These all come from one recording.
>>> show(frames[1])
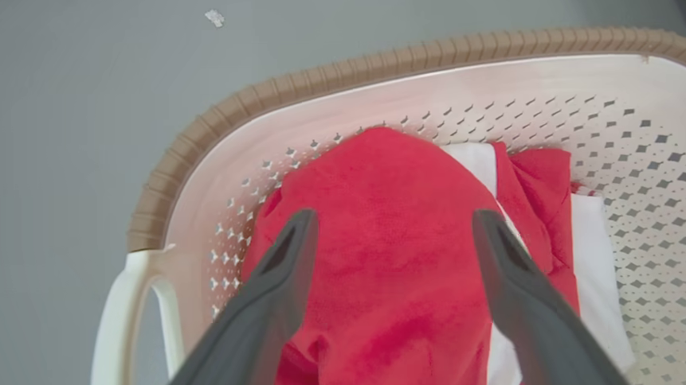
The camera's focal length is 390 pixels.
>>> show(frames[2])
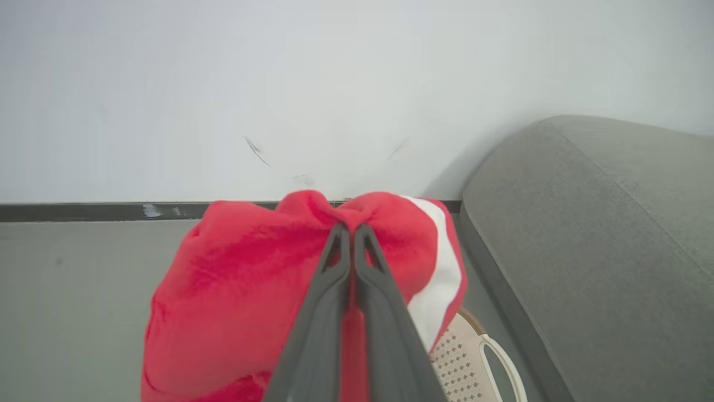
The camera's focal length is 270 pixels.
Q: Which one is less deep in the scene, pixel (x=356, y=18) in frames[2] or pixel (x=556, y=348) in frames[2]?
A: It looks like pixel (x=356, y=18) in frames[2] is nearer.
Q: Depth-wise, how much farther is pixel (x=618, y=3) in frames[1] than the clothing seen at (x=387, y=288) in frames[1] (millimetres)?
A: Roughly 164 mm.
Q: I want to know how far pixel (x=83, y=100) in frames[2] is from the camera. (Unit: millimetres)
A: Around 337 mm.
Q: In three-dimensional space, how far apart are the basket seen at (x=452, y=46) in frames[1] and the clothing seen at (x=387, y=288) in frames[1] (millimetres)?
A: ~107 mm
